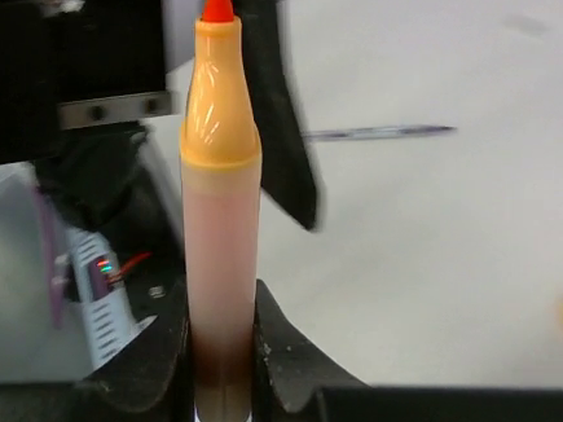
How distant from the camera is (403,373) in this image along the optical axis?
35.8 centimetres

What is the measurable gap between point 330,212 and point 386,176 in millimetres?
59

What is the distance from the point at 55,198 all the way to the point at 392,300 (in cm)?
28.5

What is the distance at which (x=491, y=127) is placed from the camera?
0.456 m

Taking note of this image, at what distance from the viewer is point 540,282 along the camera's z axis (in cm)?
36.5

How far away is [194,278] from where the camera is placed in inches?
3.79

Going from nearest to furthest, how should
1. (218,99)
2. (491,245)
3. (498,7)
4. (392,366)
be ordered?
1. (218,99)
2. (392,366)
3. (491,245)
4. (498,7)

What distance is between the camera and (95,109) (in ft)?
0.569

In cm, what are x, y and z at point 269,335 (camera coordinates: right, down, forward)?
(-0.2, 2.5, 9.9)

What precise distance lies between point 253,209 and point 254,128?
14 mm

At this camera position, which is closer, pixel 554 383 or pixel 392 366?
pixel 554 383

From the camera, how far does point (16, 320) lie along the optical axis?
1.693ft

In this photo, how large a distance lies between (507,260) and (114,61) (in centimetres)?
31.6

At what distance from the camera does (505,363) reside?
34.2 centimetres

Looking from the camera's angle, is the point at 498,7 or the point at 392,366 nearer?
the point at 392,366

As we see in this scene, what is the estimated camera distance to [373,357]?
1.218 feet

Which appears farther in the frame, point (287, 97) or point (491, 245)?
point (491, 245)

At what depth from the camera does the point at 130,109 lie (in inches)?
7.08

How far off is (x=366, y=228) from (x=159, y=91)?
284 millimetres

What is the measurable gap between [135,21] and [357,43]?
1.483ft

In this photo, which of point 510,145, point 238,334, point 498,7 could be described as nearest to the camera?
point 238,334

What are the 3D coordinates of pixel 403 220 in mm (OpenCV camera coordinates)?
(100, 8, 430)

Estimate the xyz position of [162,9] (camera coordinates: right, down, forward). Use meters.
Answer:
(-0.042, -0.070, 0.175)
